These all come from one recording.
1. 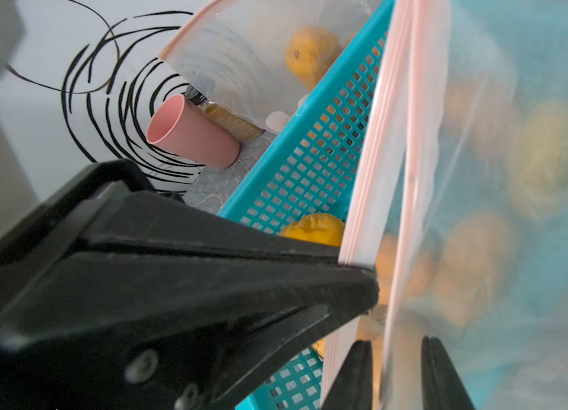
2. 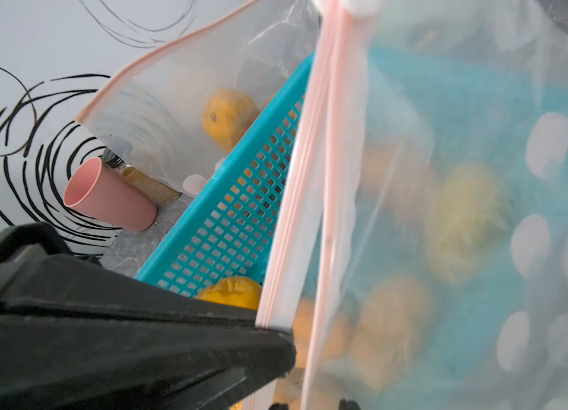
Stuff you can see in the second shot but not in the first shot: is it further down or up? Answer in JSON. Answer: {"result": "up"}
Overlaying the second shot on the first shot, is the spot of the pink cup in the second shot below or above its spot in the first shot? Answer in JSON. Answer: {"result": "below"}
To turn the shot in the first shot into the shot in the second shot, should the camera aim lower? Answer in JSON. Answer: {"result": "no"}
